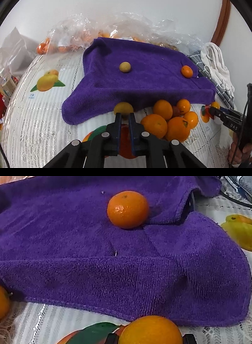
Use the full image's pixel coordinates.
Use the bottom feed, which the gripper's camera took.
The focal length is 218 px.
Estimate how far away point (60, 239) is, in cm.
20.9
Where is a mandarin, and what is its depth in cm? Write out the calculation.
Location: (128, 210)
Edge pixels: (107, 214), (149, 206)
Apparent span = sqrt((149 - 107)^2 + (214 - 206)^2) = 43 px
Physical span ≈ 4.1 cm
Depth = focal length * physical span / apparent span = 218 * 4.1 / 43 = 20.8 cm
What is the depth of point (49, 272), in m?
0.14
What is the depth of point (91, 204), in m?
0.25
